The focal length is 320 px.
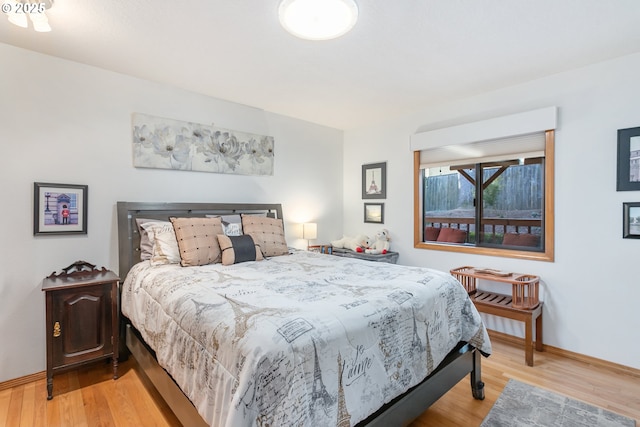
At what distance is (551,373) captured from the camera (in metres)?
2.50

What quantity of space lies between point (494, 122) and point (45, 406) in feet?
13.8

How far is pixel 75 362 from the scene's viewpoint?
7.36ft

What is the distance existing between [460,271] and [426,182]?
1.17 meters

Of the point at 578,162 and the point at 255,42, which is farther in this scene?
the point at 578,162

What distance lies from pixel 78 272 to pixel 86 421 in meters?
1.09

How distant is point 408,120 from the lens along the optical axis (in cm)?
391

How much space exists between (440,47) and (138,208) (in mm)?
2757

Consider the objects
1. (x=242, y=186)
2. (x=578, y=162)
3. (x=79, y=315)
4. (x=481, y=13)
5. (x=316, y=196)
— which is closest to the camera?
(x=481, y=13)

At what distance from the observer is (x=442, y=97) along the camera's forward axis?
3379 mm

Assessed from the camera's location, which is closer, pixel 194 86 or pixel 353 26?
pixel 353 26

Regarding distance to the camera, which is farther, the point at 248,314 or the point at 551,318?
the point at 551,318

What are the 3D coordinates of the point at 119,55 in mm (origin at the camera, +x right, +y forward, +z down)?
(-1524, 2436, -1201)

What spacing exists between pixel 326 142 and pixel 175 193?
2199mm

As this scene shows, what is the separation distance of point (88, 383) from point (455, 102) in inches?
164

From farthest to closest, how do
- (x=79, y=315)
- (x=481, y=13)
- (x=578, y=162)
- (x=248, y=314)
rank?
(x=578, y=162) → (x=79, y=315) → (x=481, y=13) → (x=248, y=314)

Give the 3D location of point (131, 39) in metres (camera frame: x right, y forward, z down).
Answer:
(-1.29, 2.20, -1.20)

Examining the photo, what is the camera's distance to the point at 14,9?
1.76 meters

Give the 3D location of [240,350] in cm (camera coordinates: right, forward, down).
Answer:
(-30, 120, 51)

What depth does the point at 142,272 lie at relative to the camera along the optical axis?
7.88ft

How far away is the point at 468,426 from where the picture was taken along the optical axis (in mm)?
1887

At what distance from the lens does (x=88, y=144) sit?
2.62 meters

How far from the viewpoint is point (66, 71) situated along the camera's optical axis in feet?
8.29
